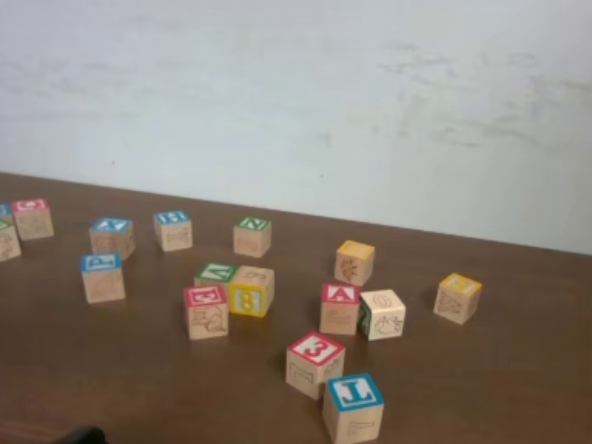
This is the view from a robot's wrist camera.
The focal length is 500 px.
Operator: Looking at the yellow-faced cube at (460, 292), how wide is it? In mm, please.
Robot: 38 mm
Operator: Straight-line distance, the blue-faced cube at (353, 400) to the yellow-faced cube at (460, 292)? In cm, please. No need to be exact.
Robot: 17 cm
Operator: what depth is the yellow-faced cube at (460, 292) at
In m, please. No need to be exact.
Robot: 0.44 m
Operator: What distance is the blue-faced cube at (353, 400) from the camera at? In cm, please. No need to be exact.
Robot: 31 cm
